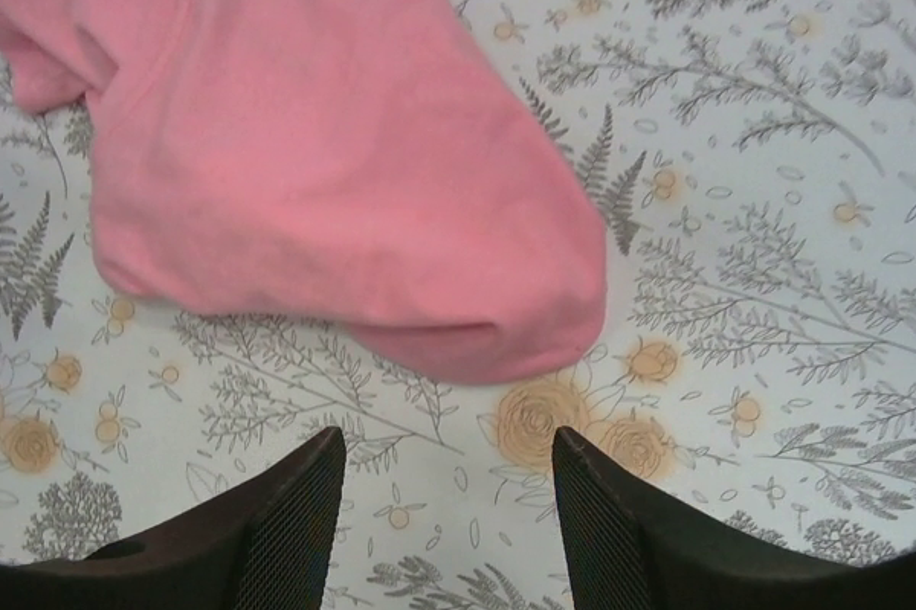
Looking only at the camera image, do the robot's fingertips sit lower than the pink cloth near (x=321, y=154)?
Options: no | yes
yes

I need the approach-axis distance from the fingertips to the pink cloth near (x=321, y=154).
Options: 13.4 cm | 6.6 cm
13.4 cm

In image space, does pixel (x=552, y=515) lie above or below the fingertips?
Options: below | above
below

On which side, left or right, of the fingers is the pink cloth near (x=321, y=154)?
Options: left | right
left

